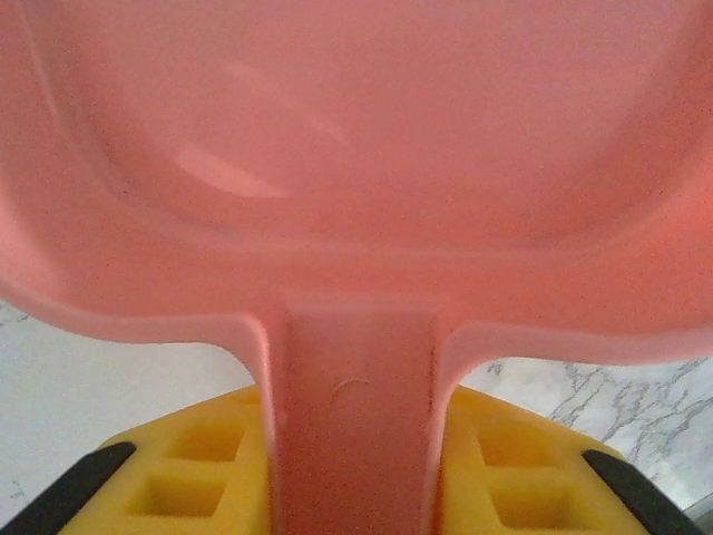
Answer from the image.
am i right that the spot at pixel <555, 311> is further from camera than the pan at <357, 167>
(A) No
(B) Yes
(A)
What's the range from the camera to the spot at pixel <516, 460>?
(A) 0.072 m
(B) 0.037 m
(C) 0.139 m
(A)
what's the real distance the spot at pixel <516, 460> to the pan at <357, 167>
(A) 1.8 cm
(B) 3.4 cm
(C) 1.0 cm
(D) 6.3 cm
(D)
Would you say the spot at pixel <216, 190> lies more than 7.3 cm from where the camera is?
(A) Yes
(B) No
(A)
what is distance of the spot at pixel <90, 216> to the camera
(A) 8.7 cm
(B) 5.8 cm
(A)
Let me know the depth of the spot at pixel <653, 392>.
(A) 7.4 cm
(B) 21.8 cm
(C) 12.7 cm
(C)
